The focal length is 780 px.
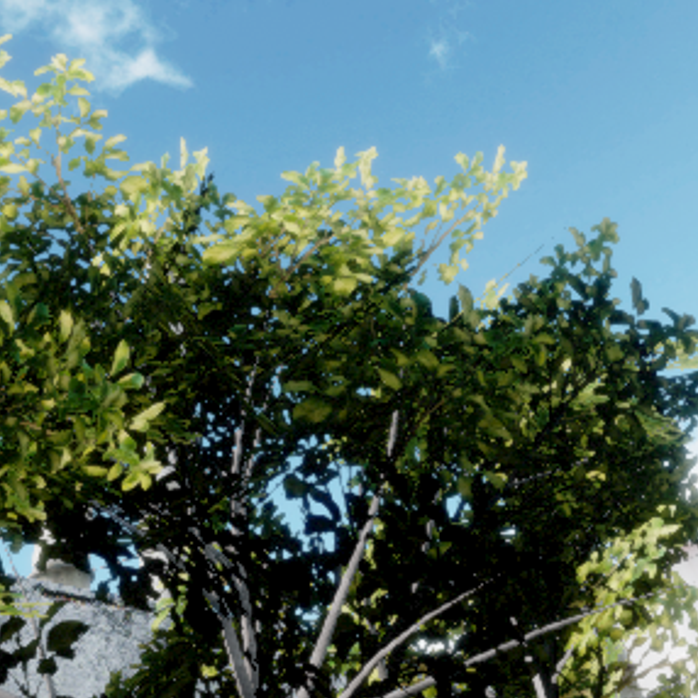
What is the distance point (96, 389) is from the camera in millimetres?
4736

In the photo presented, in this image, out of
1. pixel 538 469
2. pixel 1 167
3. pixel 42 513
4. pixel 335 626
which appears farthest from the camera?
pixel 538 469

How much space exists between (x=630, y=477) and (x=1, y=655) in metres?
8.01

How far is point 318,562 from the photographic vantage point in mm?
6267

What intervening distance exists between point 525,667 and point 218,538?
3147mm

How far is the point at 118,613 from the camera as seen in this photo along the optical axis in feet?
45.2

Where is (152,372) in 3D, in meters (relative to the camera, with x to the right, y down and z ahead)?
(-1.29, 0.11, 5.46)

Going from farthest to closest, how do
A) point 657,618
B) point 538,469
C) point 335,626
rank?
point 657,618
point 538,469
point 335,626

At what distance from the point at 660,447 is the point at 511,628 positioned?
1732 mm

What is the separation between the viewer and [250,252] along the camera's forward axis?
5.36 metres

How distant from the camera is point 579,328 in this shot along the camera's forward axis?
22.1 feet

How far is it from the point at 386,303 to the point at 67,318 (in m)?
2.06

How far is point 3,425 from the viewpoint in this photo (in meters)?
3.91

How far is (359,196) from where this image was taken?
5.12m

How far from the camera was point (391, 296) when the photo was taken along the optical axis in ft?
19.7

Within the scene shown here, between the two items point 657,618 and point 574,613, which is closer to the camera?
point 574,613

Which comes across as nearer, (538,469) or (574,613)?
(574,613)

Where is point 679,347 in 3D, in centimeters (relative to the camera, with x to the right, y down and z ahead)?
(310, -4, 711)

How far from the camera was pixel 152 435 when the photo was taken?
6.12 m

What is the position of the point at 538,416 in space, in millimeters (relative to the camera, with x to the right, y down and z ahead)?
(2109, 680, 8606)

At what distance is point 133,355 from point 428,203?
2.44 m

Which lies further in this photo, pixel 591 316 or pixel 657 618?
pixel 657 618

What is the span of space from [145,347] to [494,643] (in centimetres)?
321
